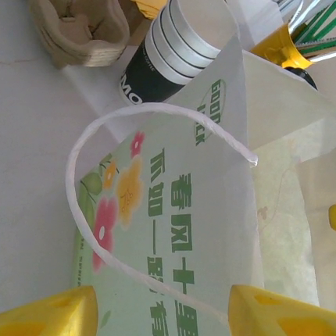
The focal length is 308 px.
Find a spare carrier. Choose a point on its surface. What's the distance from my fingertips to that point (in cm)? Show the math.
Where the fingertips would meet: pixel (162, 301), depth ~ 9.4 cm
Spare carrier: pixel (83, 31), depth ~ 38.9 cm
Forward = object depth - fingertip depth = 38.9 - 9.4 = 29.5 cm
Right of the fingertips ~ -9.6 cm
Down from the fingertips ~ -23.3 cm
Distance = sqrt(forward**2 + right**2 + down**2) = sqrt(29.5**2 + (-9.6)**2 + (-23.3)**2) = 38.8 cm
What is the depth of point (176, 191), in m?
0.179
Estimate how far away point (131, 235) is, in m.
0.220
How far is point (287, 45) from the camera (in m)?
0.524
